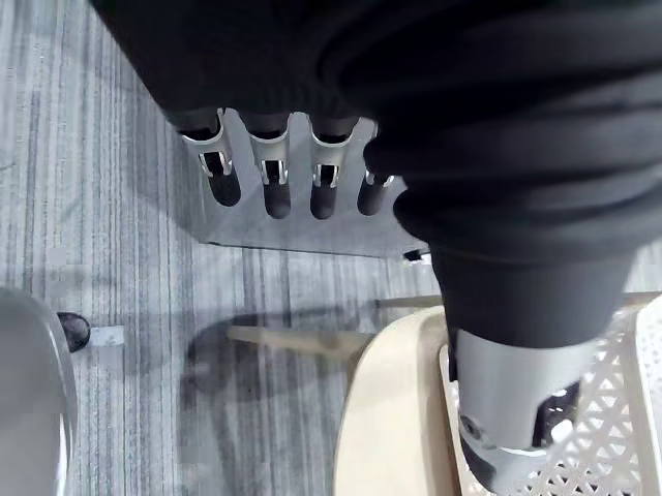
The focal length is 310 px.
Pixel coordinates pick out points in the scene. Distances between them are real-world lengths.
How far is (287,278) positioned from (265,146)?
586mm

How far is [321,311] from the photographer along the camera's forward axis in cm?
75.3

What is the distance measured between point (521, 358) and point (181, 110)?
4.35 inches

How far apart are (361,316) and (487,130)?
0.786 meters

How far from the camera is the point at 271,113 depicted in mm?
93

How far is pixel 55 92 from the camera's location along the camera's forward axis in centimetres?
53.7

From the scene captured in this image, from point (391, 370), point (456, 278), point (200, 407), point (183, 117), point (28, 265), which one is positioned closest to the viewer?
point (456, 278)

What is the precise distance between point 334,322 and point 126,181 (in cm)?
51.9

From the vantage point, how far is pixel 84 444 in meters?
0.493

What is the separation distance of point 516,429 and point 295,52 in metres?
0.102

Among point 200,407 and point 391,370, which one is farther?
point 200,407

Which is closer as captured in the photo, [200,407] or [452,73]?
[452,73]

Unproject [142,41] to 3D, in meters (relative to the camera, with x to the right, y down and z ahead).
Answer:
(-0.041, -0.045, 0.065)

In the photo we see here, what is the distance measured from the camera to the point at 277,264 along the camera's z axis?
27.84 inches

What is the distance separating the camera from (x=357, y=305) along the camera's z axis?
2.667ft

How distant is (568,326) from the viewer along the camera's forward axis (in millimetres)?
60

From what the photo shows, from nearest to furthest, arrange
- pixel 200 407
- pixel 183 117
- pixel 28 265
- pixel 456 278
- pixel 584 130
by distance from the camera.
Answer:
pixel 584 130
pixel 456 278
pixel 183 117
pixel 28 265
pixel 200 407

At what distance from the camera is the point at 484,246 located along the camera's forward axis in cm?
5.8

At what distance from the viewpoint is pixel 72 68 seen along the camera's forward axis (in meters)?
0.554

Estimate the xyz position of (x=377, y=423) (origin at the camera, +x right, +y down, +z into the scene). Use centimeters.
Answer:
(3.4, 14.8, 28.0)

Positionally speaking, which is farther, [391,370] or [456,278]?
[391,370]

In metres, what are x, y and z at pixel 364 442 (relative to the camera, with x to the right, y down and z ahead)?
(0.023, 0.164, 0.278)

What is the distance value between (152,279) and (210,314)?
12.2cm
